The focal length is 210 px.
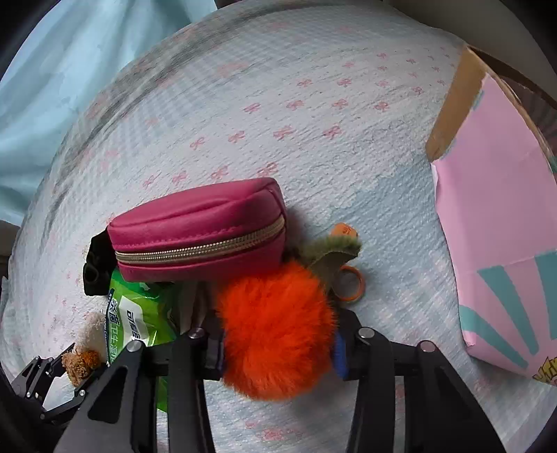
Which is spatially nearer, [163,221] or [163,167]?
[163,221]

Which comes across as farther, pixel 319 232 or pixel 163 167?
pixel 163 167

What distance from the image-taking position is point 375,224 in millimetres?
120

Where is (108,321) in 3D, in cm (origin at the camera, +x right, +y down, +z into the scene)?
(-11.5, 5.9, 10.1)

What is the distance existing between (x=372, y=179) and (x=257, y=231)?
9.0cm

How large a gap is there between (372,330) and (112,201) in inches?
9.54

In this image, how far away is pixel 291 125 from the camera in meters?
0.151

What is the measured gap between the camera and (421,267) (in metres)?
0.108

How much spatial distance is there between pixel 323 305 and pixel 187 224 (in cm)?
6.3

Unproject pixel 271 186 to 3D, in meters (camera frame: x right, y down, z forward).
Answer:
(-0.003, -0.022, 0.095)

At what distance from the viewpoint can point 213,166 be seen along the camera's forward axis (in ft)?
0.502

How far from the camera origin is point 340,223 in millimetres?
124

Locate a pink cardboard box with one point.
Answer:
(498,223)

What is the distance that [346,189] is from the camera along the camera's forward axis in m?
0.129

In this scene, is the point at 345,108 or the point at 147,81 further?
the point at 147,81

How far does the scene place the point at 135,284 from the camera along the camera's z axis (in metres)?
0.107

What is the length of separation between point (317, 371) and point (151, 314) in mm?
94

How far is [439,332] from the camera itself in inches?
3.67
